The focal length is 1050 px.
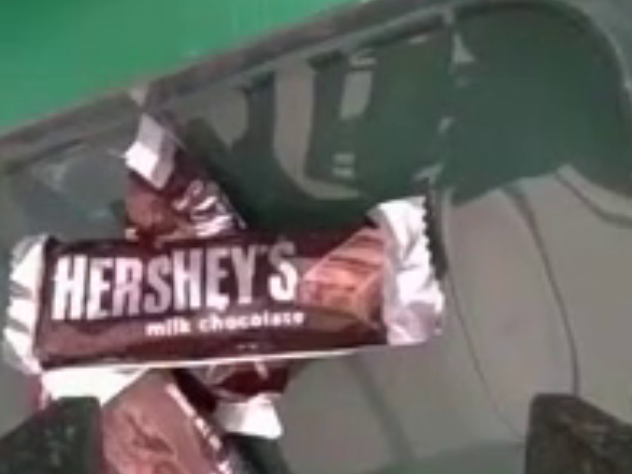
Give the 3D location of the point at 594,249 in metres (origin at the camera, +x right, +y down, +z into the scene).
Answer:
(0.057, 0.003, 0.225)

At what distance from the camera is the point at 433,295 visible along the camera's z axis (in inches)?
8.35

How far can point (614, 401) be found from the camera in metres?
0.231

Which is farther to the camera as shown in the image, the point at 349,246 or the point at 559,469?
the point at 349,246

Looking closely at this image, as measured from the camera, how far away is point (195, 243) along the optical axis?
8.45 inches

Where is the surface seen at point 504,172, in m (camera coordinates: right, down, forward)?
(0.039, -0.013, 0.225)

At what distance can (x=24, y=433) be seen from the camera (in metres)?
0.089

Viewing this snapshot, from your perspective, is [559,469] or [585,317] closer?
[559,469]

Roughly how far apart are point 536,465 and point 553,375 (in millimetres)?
125

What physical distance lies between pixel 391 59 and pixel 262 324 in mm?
63

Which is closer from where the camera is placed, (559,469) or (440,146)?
(559,469)

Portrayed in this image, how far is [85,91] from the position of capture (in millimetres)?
241

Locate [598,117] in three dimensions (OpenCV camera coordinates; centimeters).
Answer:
(5.6, -2.4, 21.9)

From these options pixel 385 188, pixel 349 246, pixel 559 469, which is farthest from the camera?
pixel 385 188

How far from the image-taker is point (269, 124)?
230 mm

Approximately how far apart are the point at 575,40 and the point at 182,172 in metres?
0.084

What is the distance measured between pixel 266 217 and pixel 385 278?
4.0 cm

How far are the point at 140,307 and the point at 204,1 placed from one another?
0.230 feet

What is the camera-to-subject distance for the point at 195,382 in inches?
8.96

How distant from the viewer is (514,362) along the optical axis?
9.21 inches

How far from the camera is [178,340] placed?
20.6 cm

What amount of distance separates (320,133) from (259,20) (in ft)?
0.091

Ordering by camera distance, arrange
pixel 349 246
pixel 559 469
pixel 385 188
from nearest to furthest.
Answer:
pixel 559 469 → pixel 349 246 → pixel 385 188
